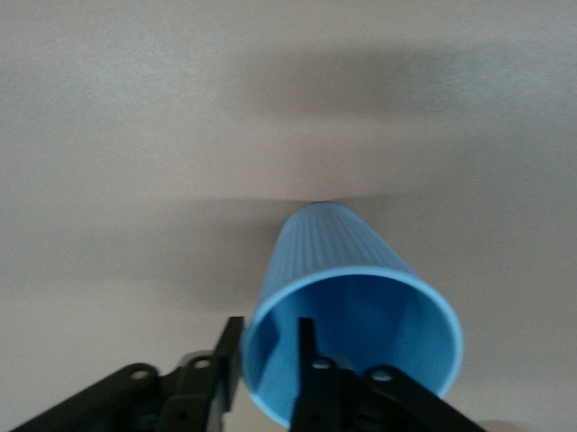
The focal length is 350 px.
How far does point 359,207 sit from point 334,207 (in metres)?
0.021

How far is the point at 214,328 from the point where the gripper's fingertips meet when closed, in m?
0.097

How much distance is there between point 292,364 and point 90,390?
0.087 meters

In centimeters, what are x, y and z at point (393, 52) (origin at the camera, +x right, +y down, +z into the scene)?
(5.5, -8.9, 18.5)

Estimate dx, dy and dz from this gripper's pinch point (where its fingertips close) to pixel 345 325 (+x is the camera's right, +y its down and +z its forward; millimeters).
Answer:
(41, -3, 32)

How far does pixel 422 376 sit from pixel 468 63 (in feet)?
0.531

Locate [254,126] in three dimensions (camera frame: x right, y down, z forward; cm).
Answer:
(-2.1, -5.3, 19.8)

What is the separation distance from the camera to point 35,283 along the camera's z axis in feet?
0.758

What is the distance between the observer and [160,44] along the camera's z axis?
181 mm

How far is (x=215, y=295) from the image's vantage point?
23.9cm

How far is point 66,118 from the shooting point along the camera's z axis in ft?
0.634

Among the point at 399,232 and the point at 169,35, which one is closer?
the point at 169,35

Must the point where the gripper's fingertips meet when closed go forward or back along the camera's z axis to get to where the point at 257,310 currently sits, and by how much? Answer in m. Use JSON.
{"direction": "back", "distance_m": 0.042}

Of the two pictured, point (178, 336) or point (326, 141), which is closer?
point (326, 141)

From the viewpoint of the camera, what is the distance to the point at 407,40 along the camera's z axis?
18.3cm

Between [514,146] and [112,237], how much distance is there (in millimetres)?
252

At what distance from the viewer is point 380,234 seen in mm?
225

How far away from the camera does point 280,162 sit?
20.6cm

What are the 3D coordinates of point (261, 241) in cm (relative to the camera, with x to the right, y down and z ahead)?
(-1.9, 1.4, 22.4)

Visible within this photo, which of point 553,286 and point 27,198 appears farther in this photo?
point 553,286

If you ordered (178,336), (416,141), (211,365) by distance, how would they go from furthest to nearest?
(178,336)
(416,141)
(211,365)

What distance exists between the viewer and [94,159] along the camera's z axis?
0.663ft

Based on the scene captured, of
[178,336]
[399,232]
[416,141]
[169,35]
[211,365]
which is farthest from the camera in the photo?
[178,336]

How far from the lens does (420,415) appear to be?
0.306ft

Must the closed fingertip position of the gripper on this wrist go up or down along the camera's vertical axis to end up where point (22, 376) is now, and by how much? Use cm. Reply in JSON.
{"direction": "down", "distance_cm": 5.6}

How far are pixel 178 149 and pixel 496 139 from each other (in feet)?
0.610

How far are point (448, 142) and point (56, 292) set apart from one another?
27.0cm
